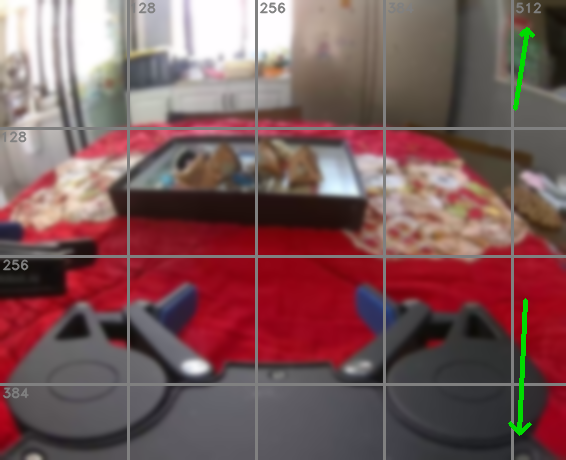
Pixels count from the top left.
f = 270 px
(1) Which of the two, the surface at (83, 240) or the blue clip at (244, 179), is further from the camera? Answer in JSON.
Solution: {"result": "blue clip at (244, 179)"}
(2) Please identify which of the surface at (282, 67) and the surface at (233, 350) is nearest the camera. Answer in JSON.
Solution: {"result": "surface at (233, 350)"}
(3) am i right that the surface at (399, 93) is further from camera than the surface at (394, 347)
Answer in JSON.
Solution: {"result": true}
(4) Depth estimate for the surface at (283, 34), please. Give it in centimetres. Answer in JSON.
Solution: {"result_cm": 177.6}
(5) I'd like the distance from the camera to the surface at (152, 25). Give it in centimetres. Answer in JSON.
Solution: {"result_cm": 174.4}
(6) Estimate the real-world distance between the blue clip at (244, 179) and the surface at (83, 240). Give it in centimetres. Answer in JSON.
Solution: {"result_cm": 24.1}
